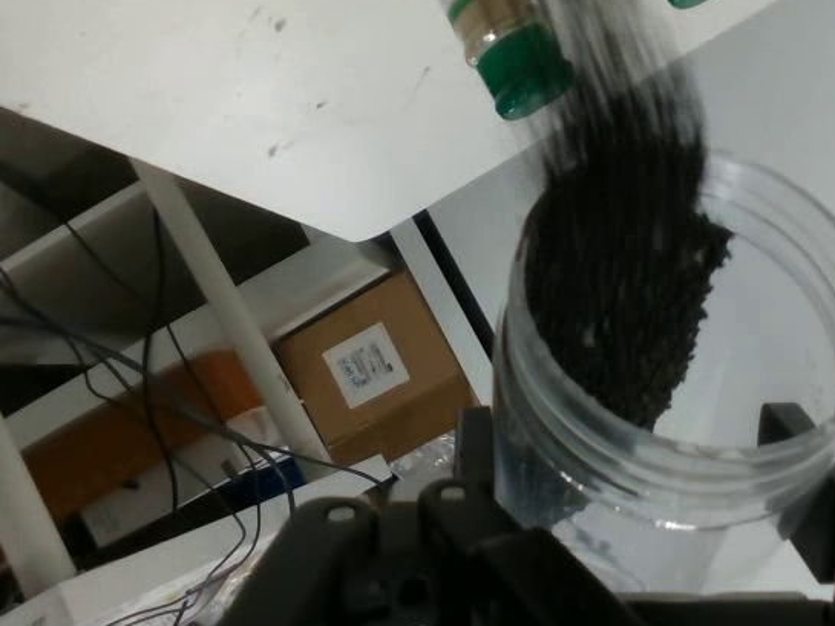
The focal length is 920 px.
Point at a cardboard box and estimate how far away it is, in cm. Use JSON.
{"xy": [373, 369], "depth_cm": 132.3}
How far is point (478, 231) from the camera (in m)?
1.04
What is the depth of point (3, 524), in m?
0.71
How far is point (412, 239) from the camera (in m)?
1.11
